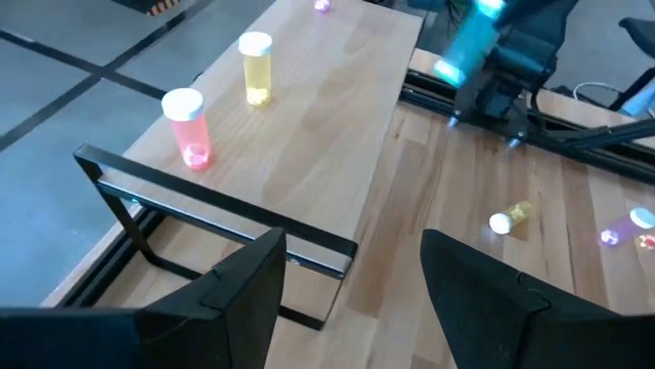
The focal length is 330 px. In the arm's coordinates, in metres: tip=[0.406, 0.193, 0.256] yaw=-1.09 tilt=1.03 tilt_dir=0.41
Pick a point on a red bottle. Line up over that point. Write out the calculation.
Red bottle: at (188, 127)
Spot straight below the gripper: below the image
Gap right in the image ≈ -0.102 m
Gap up in the image ≈ 0.124 m
Image right, in the arm's axes = (cos(yaw), sin(yaw)) = (cos(-1.09), sin(-1.09)) = (0.462, -0.887)
Image up, in the arm's axes = (-sin(yaw), cos(yaw)) = (0.887, 0.462)
Move = gap right * image right + gap up * image up = -0.102 * (0.462, -0.887) + 0.124 * (0.887, 0.462) = (0.063, 0.148) m
Target = tip + move = (0.406, 0.193) + (0.063, 0.148) = (0.469, 0.341) m
Distance to move = sqrt(0.063^2 + 0.148^2) = 0.161 m
Already lined up (within 0.02 m)? 0.161 >= 0.02, so no
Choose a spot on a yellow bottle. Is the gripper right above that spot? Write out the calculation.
Yellow bottle: at (256, 70)
Spot straight below the gripper: below the image
Gap right in the image ≈ -0.068 m
Gap up in the image ≈ 0.210 m
Image right, in the arm's axes = (cos(yaw), sin(yaw)) = (cos(-1.09), sin(-1.09)) = (0.462, -0.887)
Image up, in the arm's axes = (-sin(yaw), cos(yaw)) = (0.887, 0.462)
Move = gap right * image right + gap up * image up = -0.068 * (0.462, -0.887) + 0.210 * (0.887, 0.462) = (0.155, 0.157) m
Target = tip + move = (0.406, 0.193) + (0.155, 0.157) = (0.561, 0.350) m
Distance to move = sqrt(0.155^2 + 0.157^2) = 0.221 m
Lined up (within 0.02 m)? 0.221 >= 0.02, so no
